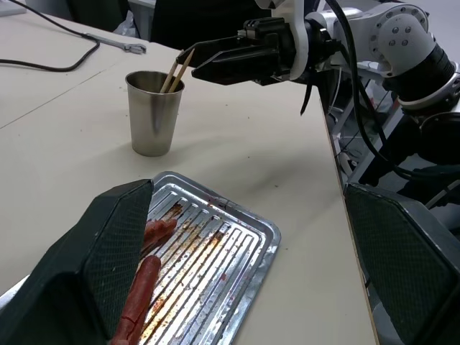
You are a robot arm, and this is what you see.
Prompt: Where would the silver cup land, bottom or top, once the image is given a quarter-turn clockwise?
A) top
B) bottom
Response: A)

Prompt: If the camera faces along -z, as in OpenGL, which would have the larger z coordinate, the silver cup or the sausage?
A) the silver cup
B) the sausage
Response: B)

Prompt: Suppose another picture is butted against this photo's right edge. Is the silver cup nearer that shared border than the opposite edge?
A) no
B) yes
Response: A)

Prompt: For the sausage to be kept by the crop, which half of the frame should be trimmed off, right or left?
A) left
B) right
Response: B)

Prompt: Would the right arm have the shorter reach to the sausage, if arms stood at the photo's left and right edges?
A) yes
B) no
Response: B)

